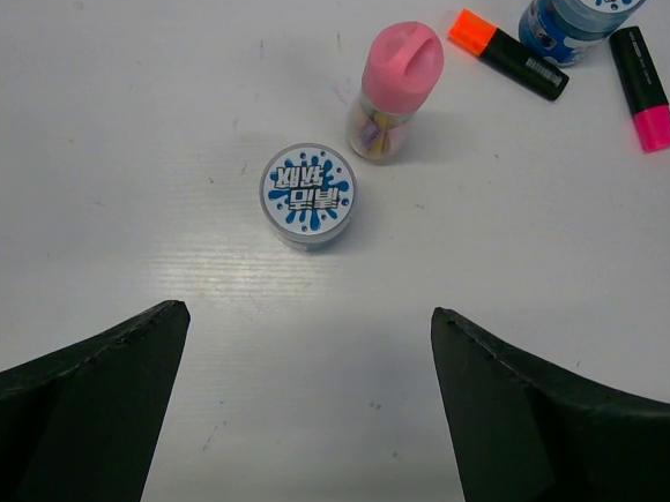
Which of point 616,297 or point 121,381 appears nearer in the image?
point 121,381

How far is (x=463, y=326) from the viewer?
0.12 m

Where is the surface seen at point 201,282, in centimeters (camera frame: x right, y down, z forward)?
(-10.4, 2.4, 34.9)

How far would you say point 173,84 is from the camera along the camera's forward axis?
1.203ft

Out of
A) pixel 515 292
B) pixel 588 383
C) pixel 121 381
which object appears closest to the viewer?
pixel 588 383

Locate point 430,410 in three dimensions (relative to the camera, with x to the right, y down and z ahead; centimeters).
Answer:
(7.3, 12.3, 34.8)

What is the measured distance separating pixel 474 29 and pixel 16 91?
0.37 meters

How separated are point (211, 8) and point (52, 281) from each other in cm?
25.5

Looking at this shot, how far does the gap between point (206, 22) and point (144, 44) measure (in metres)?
0.05

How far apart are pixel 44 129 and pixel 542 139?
1.324ft

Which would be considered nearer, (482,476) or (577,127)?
(482,476)

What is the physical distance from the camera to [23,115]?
35.6 cm

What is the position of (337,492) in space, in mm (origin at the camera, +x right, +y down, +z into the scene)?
(2, 183, 337)

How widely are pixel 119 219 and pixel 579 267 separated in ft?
1.21

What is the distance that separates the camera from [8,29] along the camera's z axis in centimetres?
36.4

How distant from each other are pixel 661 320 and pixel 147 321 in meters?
0.40

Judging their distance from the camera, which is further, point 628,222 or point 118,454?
point 628,222

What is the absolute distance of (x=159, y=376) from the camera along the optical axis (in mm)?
128

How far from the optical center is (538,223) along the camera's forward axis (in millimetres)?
370

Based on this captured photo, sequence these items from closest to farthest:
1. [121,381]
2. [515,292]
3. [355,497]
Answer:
1. [121,381]
2. [355,497]
3. [515,292]

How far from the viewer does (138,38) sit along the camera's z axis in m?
0.37

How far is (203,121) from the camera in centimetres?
36.4

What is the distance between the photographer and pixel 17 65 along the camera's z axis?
0.36m
